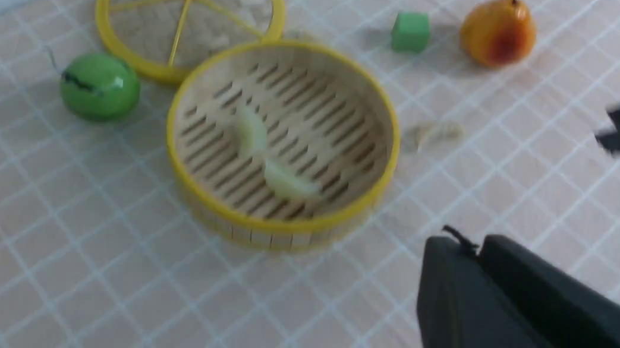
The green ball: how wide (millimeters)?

The green ball: about 76 millimeters.

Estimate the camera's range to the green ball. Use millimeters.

Depth: 523 millimeters.

